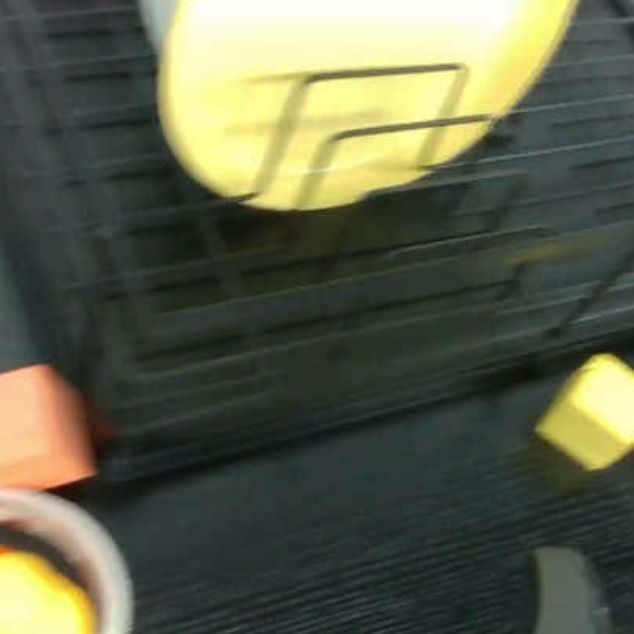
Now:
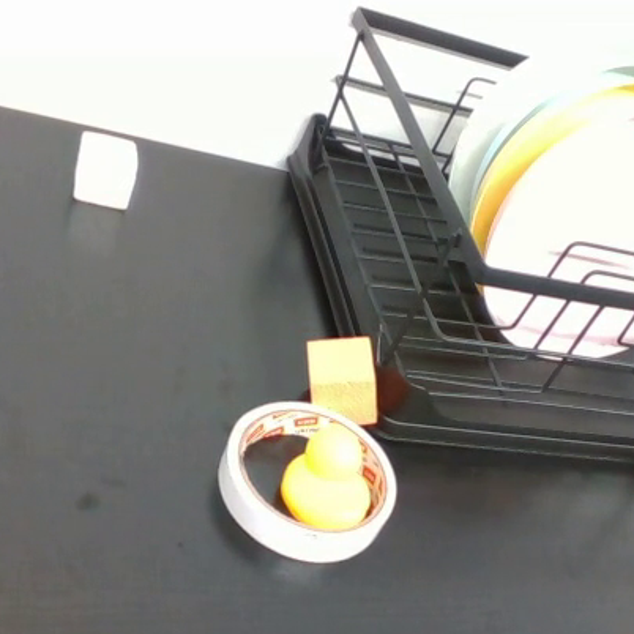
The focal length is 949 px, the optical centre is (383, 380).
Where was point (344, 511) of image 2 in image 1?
out of view
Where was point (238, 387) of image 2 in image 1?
out of view
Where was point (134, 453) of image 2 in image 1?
out of view
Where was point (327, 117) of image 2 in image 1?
out of view
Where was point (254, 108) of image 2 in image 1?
out of view
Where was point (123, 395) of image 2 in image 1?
out of view
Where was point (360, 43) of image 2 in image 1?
out of view
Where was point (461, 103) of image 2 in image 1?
out of view
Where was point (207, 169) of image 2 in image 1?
out of view
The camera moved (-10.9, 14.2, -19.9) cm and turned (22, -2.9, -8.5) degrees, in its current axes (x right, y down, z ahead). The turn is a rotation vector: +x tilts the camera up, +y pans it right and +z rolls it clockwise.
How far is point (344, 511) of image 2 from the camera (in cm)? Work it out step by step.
Match in image 1: out of view, so can't triangulate
Depth ≈ 48.3 cm
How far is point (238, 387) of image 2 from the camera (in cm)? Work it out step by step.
Match in image 1: out of view, so can't triangulate
Depth ≈ 54.2 cm
